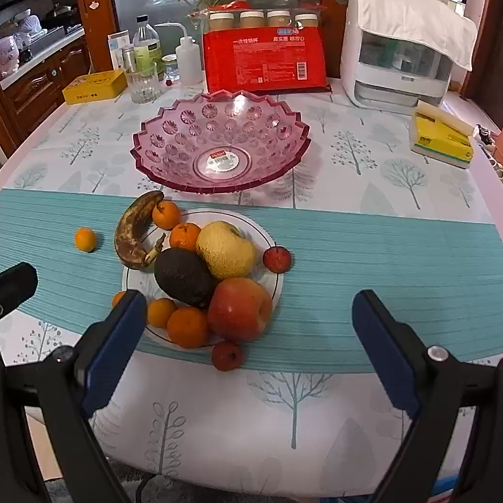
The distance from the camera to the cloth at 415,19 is 42 cm.
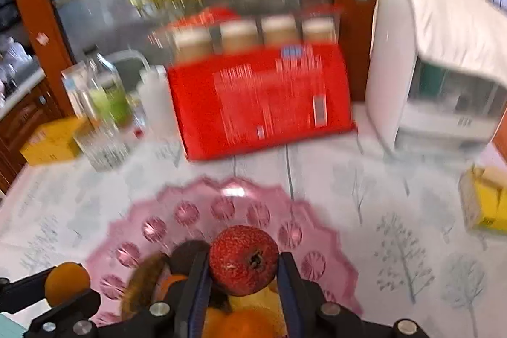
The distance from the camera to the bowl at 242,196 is 30 cm.
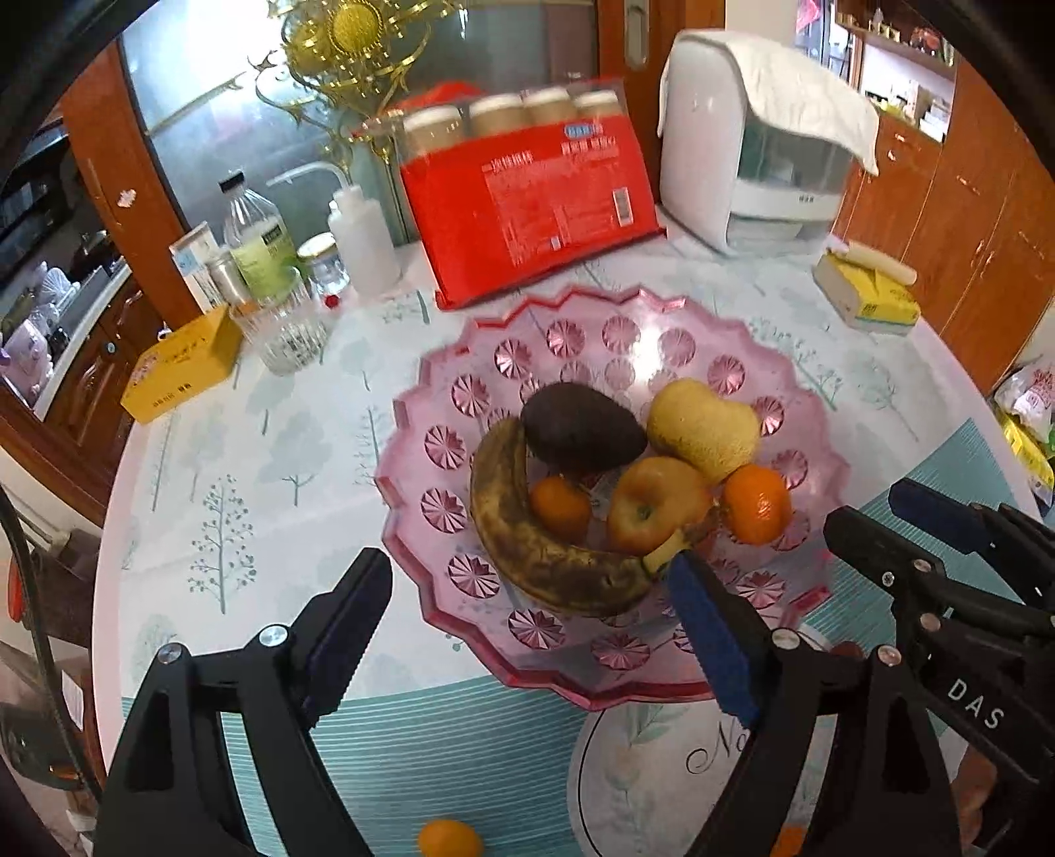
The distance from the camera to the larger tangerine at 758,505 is 19 cm.
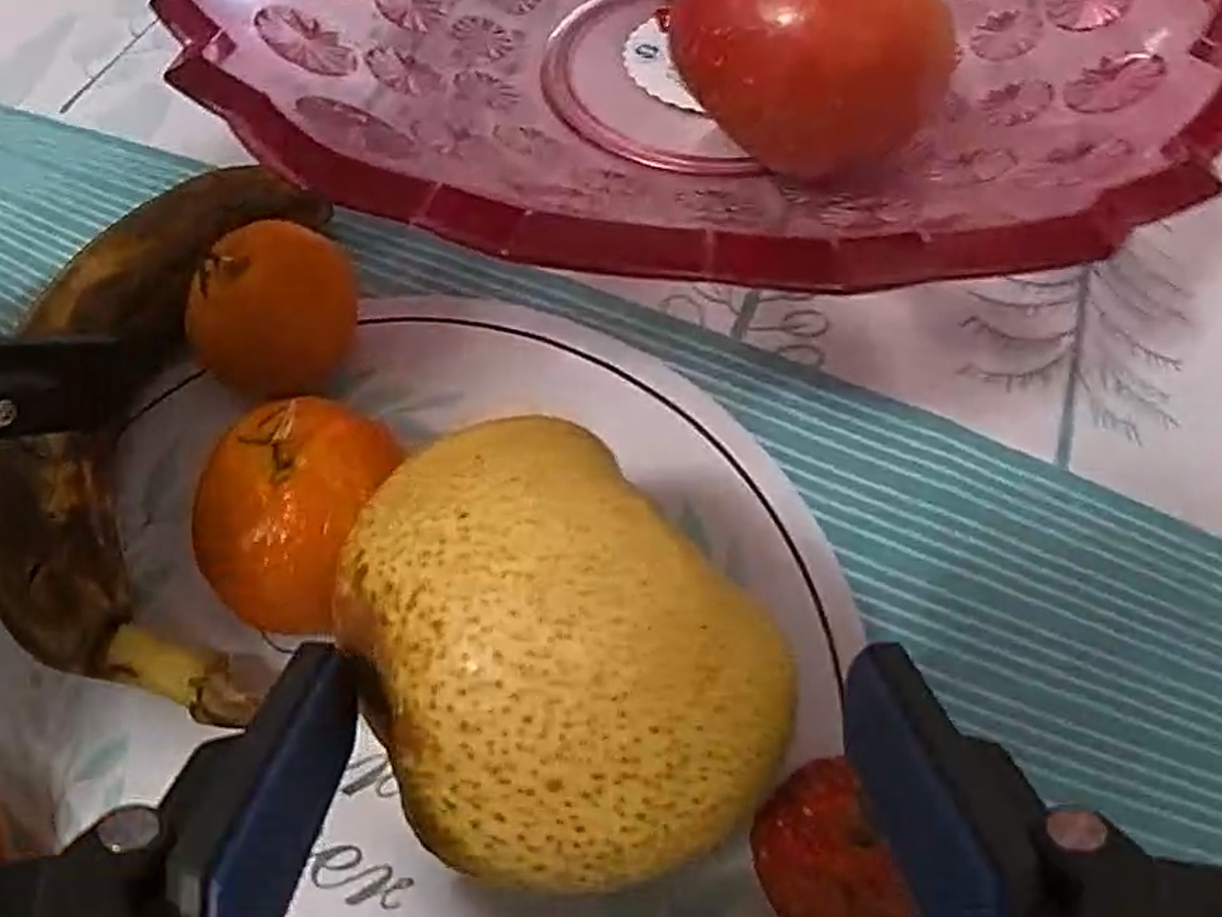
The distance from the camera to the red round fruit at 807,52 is 16 cm.
